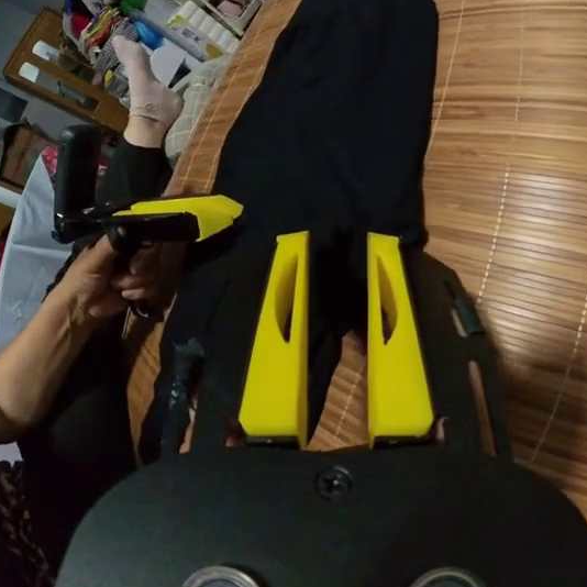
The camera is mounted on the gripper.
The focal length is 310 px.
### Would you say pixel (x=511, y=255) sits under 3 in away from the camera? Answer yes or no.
No

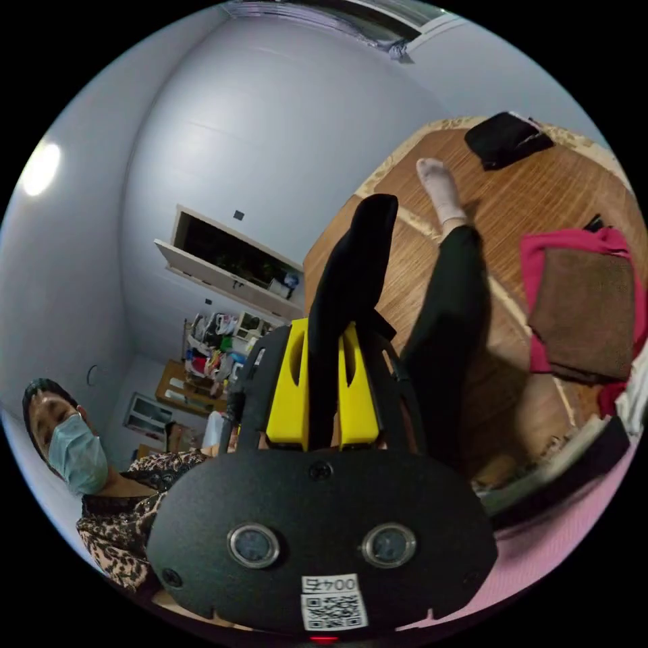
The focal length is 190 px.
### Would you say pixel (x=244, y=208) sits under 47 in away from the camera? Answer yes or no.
No

